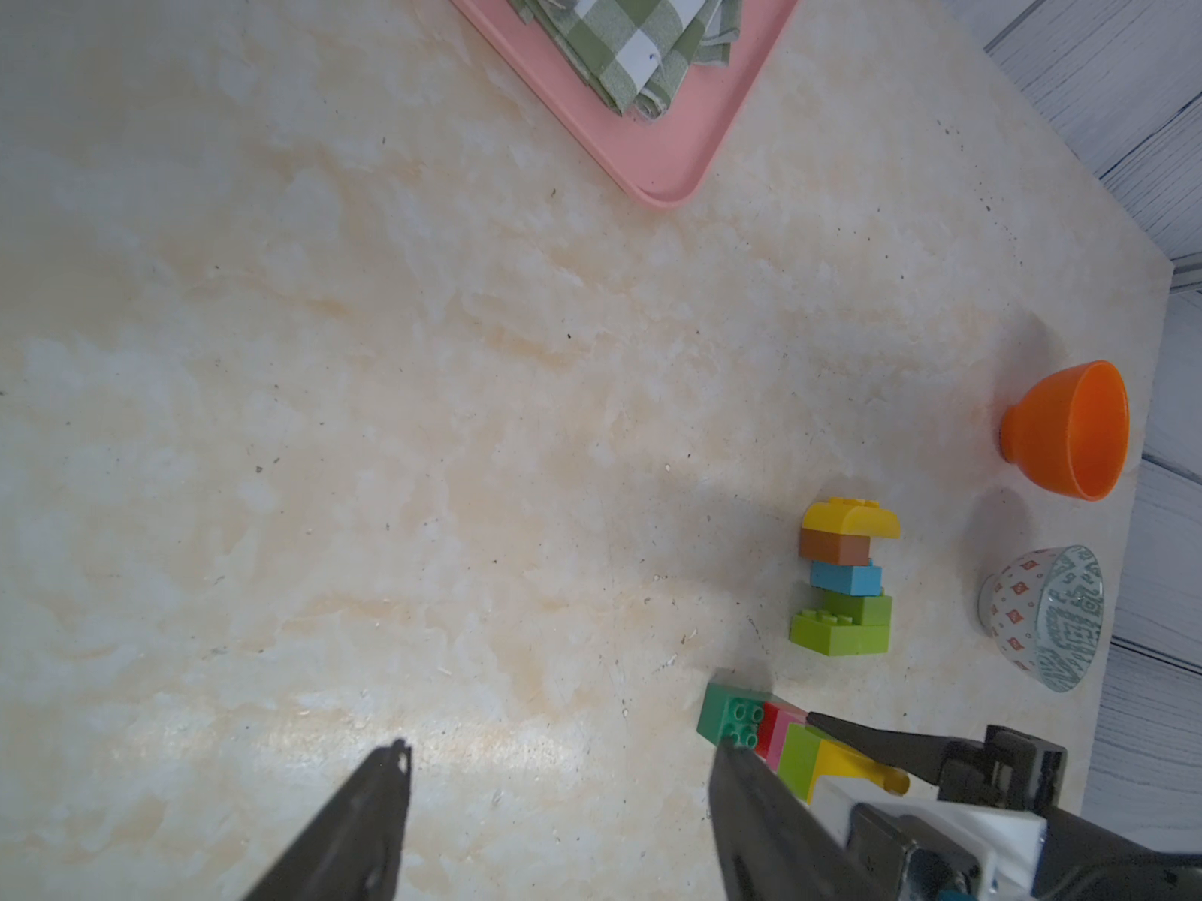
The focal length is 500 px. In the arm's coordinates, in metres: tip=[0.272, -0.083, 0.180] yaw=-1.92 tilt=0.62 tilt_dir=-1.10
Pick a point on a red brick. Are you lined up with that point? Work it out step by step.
Red brick: at (774, 721)
Spot straight below the gripper: (398, 578)
Error right in the picture: about 0.224 m
Error up in the picture: about -0.099 m
Picture right, in the arm's axes = (cos(yaw), sin(yaw)) = (cos(-1.92), sin(-1.92)) = (-0.342, -0.940)
Picture up, in the arm's axes = (-sin(yaw), cos(yaw)) = (0.940, -0.342)
Move = error right * picture right + error up * picture up = 0.224 * (-0.342, -0.940) + (-0.099) * (0.940, -0.342) = (-0.170, -0.177) m
Target = tip + move = (0.272, -0.083) + (-0.170, -0.177) = (0.102, -0.260) m
Distance to move = sqrt((-0.170)^2 + (-0.177)^2) = 0.245 m
Lined up (within 0.02 m)? 0.245 >= 0.02, so no
